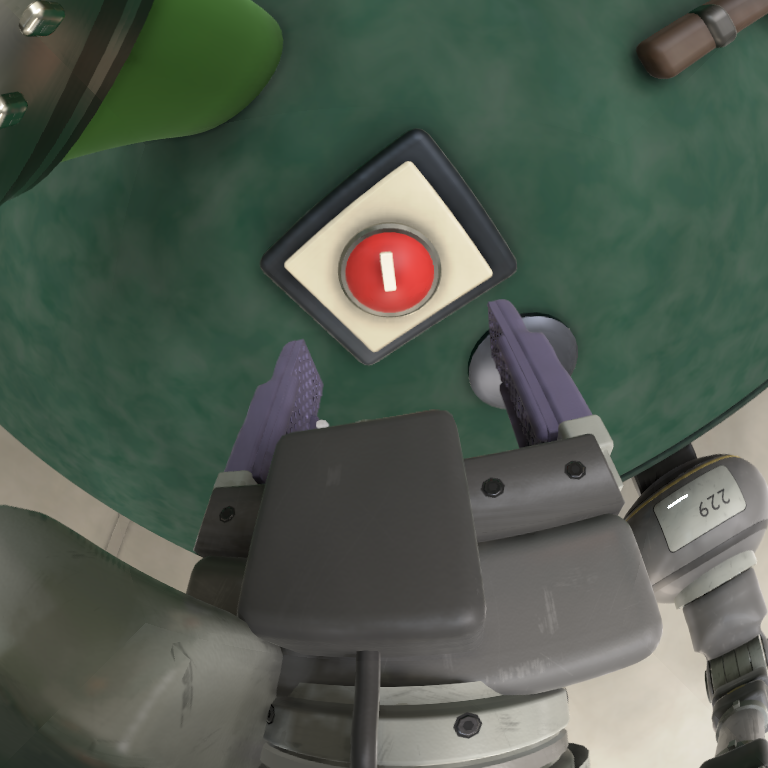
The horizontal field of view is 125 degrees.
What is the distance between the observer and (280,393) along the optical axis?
126mm

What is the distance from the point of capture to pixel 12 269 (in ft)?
0.636

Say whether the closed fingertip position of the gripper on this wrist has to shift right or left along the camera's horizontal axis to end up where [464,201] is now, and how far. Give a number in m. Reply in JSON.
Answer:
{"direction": "right", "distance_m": 0.038}

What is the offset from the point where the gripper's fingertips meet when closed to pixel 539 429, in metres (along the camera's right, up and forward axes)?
(0.034, -0.029, -0.070)

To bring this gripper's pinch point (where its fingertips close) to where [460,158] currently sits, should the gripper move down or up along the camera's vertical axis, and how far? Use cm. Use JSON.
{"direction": "up", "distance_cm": 11.6}

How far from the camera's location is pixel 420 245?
0.176m

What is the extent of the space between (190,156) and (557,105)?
22.8 centimetres

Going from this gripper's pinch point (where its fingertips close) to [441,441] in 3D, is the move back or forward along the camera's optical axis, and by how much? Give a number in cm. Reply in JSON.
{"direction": "back", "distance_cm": 10.7}

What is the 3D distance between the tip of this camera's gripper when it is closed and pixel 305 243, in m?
0.087

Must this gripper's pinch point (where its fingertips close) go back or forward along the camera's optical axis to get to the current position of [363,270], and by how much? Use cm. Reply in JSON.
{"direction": "forward", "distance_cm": 1.9}

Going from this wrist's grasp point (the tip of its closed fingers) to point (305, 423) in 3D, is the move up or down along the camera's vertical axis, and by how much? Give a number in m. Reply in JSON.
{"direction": "down", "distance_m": 0.033}

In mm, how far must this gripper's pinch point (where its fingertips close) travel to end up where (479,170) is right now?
124

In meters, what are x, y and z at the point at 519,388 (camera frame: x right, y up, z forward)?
(0.041, -0.001, 0.101)

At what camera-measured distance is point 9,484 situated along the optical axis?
0.758 metres

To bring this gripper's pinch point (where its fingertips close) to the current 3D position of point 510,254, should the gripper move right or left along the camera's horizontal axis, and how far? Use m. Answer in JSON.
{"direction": "right", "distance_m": 0.071}

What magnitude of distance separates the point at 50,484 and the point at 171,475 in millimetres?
1213

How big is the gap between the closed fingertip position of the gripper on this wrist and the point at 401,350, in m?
0.112

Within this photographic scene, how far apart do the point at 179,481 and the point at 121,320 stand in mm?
247

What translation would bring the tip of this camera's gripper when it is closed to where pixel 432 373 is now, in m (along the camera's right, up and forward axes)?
(0.032, -0.009, 0.126)

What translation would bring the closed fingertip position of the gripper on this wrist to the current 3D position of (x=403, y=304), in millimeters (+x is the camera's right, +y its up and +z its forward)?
(4, 26, 32)
